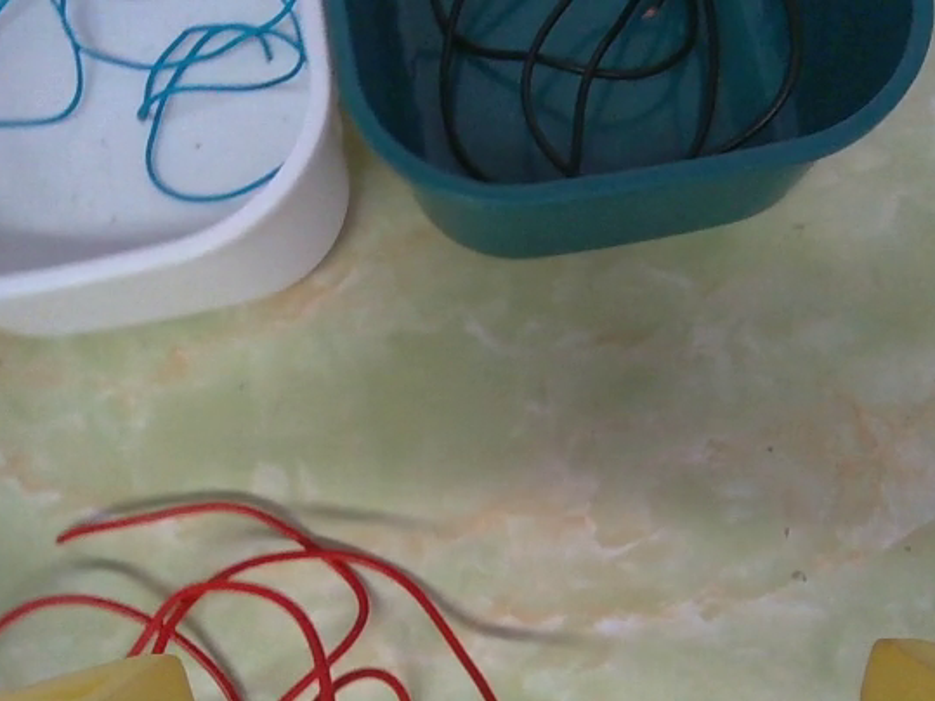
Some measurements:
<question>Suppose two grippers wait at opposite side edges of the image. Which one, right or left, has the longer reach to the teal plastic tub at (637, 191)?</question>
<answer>Left</answer>
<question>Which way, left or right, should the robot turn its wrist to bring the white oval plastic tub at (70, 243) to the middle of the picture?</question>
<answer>Left</answer>
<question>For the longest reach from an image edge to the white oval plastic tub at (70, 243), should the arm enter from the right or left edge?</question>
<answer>Right</answer>
